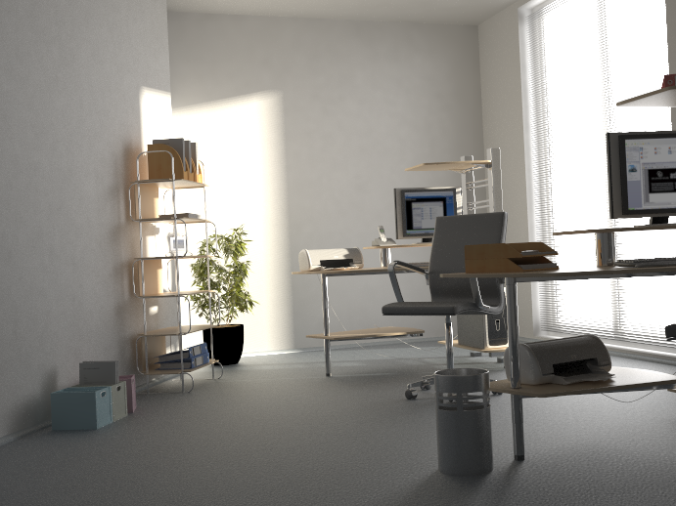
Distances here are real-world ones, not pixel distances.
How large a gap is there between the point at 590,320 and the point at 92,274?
3773mm

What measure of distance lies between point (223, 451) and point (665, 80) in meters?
2.50

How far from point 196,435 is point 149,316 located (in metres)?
2.02

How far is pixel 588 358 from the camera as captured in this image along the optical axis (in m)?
3.51

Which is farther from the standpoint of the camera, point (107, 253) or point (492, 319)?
point (492, 319)

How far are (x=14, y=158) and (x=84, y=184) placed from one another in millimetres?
750

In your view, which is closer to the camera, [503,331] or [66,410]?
[66,410]

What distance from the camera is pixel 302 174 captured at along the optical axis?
25.5ft

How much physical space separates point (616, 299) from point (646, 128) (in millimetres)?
1292

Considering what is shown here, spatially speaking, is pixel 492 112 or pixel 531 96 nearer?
pixel 531 96

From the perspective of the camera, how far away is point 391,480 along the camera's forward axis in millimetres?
3164

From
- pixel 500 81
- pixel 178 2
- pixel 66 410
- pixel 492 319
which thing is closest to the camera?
pixel 66 410

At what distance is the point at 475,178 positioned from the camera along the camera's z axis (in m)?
8.25

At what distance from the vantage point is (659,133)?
3717 millimetres

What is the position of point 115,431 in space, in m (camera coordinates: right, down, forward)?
(-1.12, 0.90, 4.43)

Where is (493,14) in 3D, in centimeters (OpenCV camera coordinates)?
(143, -220, 790)

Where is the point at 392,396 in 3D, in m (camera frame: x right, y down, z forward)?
(0.32, 0.83, 5.04)

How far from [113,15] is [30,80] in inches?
48.9

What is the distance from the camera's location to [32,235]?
15.3ft

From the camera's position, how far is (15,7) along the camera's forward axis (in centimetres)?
460

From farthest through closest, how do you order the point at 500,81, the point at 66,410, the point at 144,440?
the point at 500,81, the point at 66,410, the point at 144,440

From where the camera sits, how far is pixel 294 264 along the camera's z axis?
305 inches

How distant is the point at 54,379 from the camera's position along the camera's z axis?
4.80 metres
